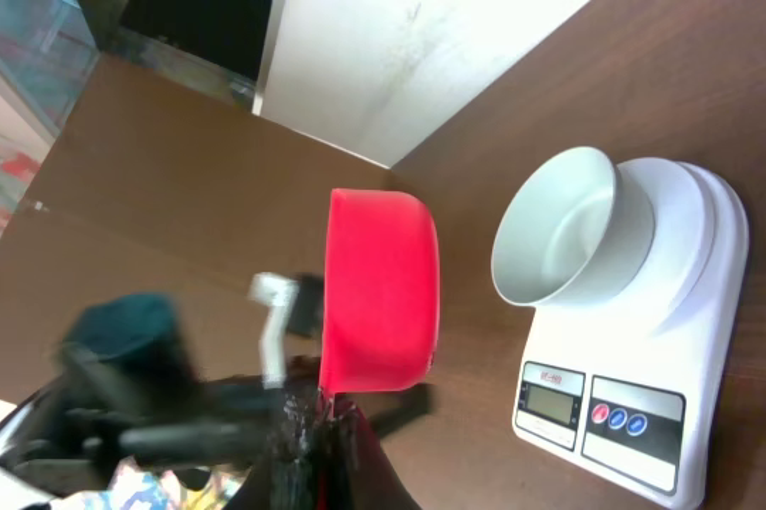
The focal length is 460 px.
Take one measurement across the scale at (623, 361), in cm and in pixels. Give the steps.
Real span ~ 14.3 cm
Opposite edges: (536, 310), (727, 344)
Apparent span = sqrt((727 - 536)**2 + (344 - 310)**2) = 194 px
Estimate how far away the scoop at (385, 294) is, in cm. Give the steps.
Real span ~ 2.3 cm
Opposite edges: (325, 292), (437, 297)
Apparent span = sqrt((437 - 325)**2 + (297 - 292)**2) = 112 px
Depth = focal length * real span / apparent span = 460 * 2.3 / 112 = 9.4 cm
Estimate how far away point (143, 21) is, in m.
1.12
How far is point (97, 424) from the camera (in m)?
0.29
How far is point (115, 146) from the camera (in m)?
1.07
